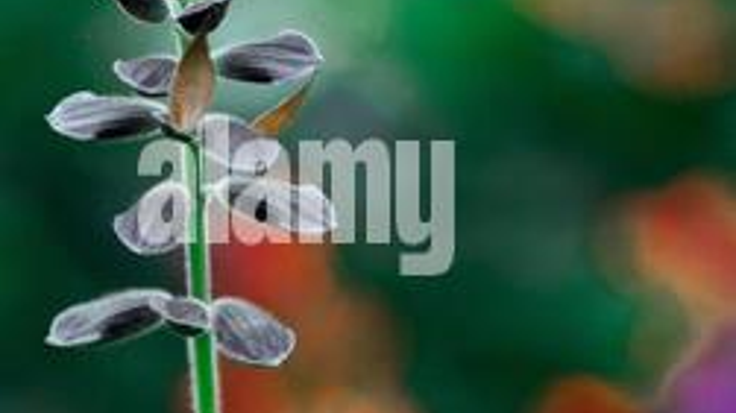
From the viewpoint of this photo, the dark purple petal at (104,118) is 44 centimetres away.
